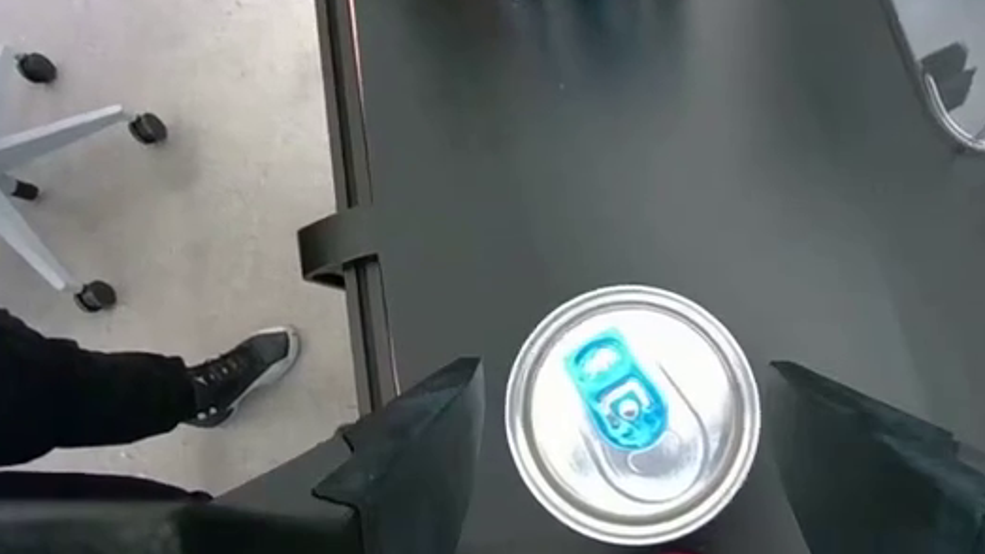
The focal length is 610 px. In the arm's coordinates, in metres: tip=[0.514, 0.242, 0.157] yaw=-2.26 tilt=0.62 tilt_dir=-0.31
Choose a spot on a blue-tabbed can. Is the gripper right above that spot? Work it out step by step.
Blue-tabbed can: pixel (629, 413)
Where the gripper would land: (643, 383)
Offset right in the picture ≈ -0.003 m
Offset up in the picture ≈ -0.006 m
Picture right, in the arm's axes = (cos(yaw), sin(yaw)) = (cos(-2.26), sin(-2.26)) = (-0.636, -0.772)
Picture up, in the arm's axes = (-sin(yaw), cos(yaw)) = (0.772, -0.636)
Move = offset right × picture right + offset up × picture up = -0.003 × (-0.636, -0.772) + (-0.006) × (0.772, -0.636) = (-0.003, 0.006) m
Goal = tip + move = (0.514, 0.242) + (-0.003, 0.006) = (0.511, 0.248) m
Length of the move = √((-0.003)² + 0.006²) = 0.007 m
Lined up (within 0.02 m)? 0.007 < 0.02, so yes
